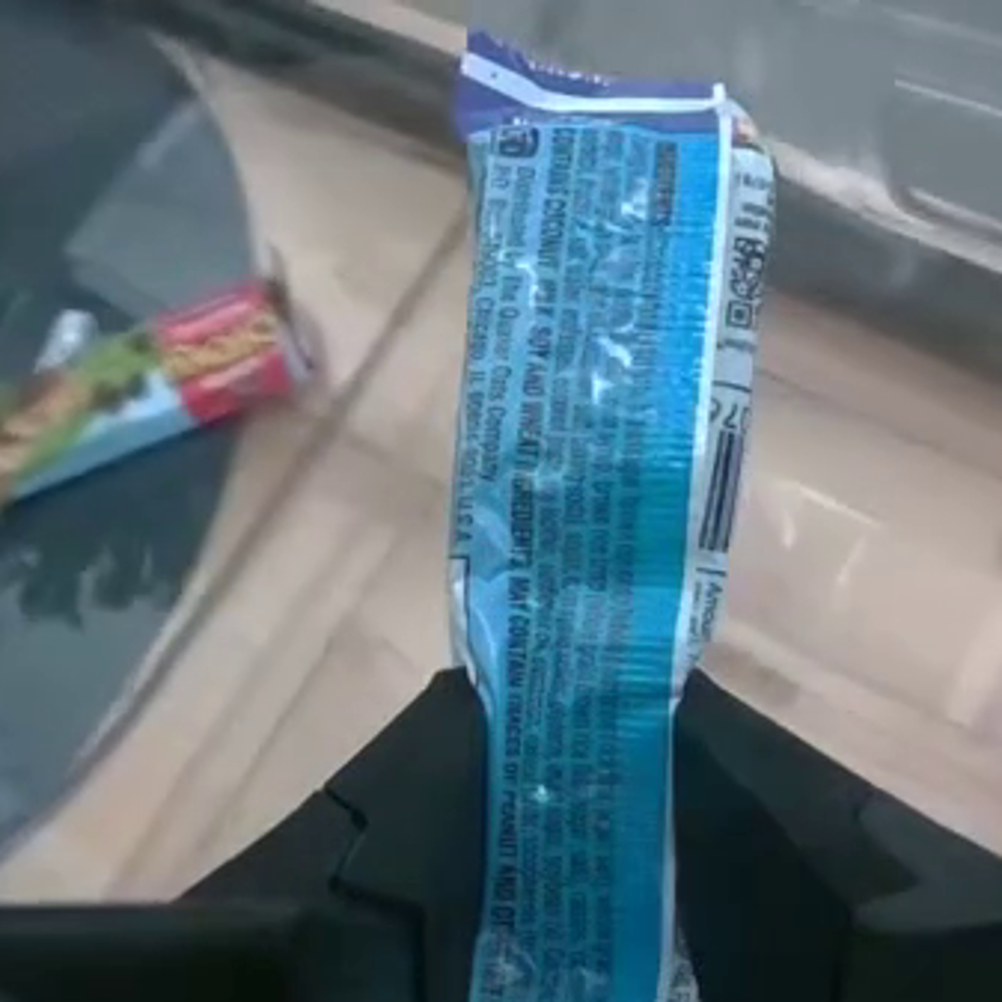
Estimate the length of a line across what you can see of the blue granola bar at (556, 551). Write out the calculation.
True size ≈ 2.7 cm
Opposite edges: (450, 549), (726, 555)
Size in pixels = √((726 − 450)² + (555 − 549)²) = 276 px
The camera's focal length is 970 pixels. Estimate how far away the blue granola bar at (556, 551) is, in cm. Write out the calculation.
Distance from the camera = focal length × true size / size in pixels = 970 × 2.7 / 276 = 9.5 cm
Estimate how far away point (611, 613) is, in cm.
9.2
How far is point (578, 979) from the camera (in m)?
0.092
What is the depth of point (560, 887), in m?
0.092
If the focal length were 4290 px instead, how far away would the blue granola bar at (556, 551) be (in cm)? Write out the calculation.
Distance from the camera = focal length × true size / size in pixels = 4290 × 2.7 / 276 = 42.0 cm
